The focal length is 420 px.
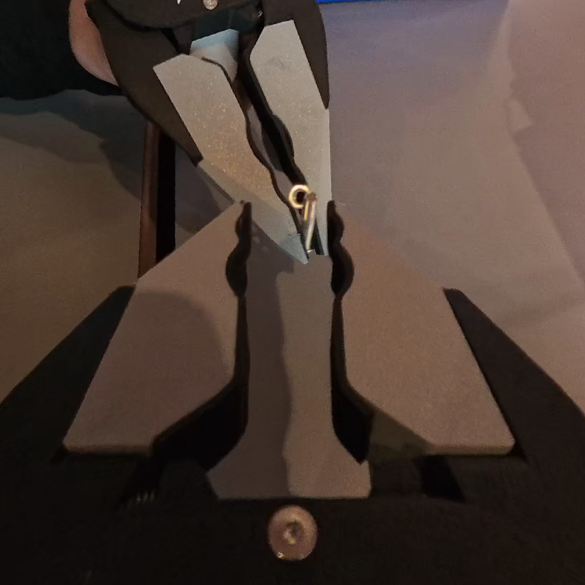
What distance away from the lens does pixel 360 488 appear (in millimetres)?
195

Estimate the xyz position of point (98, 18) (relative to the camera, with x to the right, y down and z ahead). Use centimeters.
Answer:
(-7.5, -10.6, 15.0)

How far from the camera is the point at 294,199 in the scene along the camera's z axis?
17.5 centimetres

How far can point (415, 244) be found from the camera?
0.241 metres

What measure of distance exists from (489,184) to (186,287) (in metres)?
0.231

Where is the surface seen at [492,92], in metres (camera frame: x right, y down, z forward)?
(0.145, -0.147, 0.289)

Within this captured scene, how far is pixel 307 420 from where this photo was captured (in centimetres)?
20.5

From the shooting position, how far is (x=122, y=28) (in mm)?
151

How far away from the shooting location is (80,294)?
0.229m

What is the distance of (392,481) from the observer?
2.43 inches

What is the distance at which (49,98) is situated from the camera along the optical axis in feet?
0.944

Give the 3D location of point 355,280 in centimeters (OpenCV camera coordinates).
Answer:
(1.5, -0.4, 9.8)

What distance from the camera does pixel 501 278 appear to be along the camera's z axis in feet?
0.766
